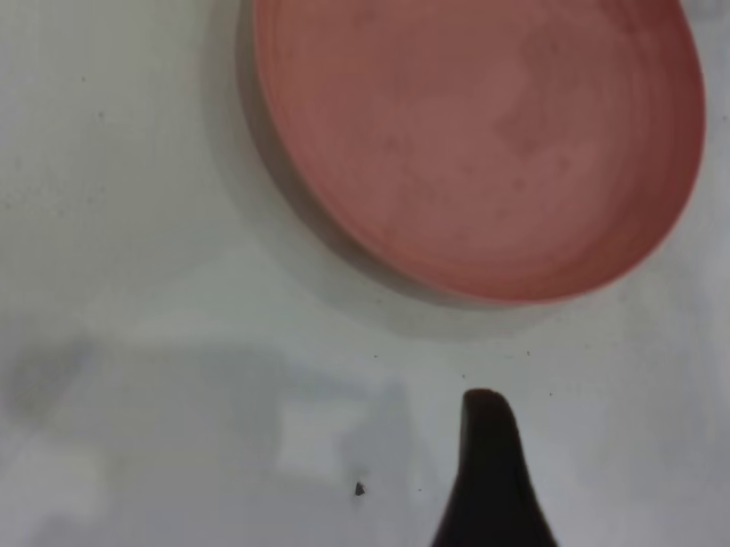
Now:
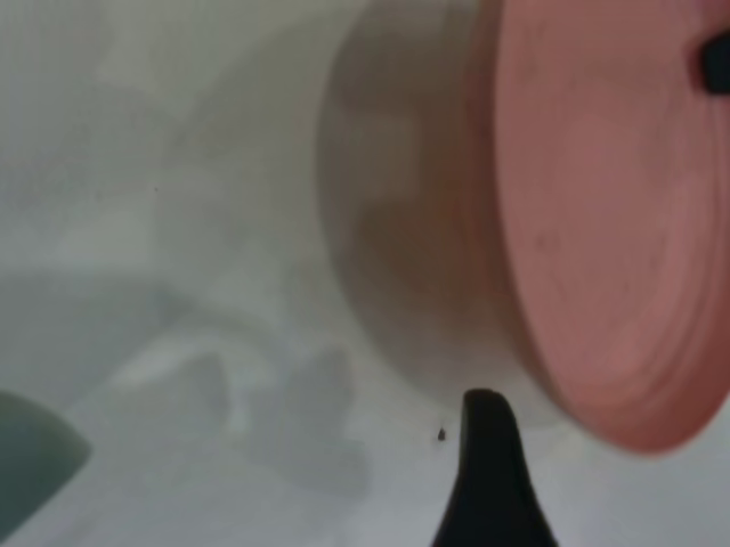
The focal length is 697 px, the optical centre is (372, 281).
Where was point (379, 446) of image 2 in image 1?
[285, 521]
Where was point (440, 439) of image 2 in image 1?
[359, 493]
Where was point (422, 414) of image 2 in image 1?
[330, 475]
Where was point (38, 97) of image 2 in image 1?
out of view
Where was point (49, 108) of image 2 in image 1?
out of view
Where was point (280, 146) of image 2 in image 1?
[107, 235]
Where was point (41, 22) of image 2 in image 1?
out of view
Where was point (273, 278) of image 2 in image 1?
[127, 374]
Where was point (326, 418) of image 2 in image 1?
[218, 506]
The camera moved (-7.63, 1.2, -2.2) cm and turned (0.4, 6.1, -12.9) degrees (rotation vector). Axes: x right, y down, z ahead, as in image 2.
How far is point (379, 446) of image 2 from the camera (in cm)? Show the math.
Match in image 1: (285, 521)
Lens distortion: small
With the camera's turn undone = (285, 521) rotated by (-0.4, -6.1, 12.9) degrees = (155, 497)
Parallax in x = 155 - 379 = -224 px
Pixels from centre = 155 - 372 = -217 px
Depth = (focal length · move right - pixels from centre · move ahead) / parallax = (697 · (-7.63) - (-217) · (-2.2)) / (-224) = (-5318.11 - 477.4) / (-224) = -5795.51 / (-224) = 25.9 cm
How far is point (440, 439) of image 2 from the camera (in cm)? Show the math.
Match in image 1: (359, 493)
Lens distortion: small
With the camera's turn undone = (359, 493) rotated by (-0.4, -6.1, 12.9) degrees = (236, 484)
Parallax in x = 236 - 440 = -204 px
Pixels from centre = 236 - 372 = -136 px
Depth = (focal length · move right - pixels from centre · move ahead) / parallax = (697 · (-7.63) - (-136) · (-2.2)) / (-204) = (-5318.11 - 299.2) / (-204) = -5617.31 / (-204) = 27.5 cm
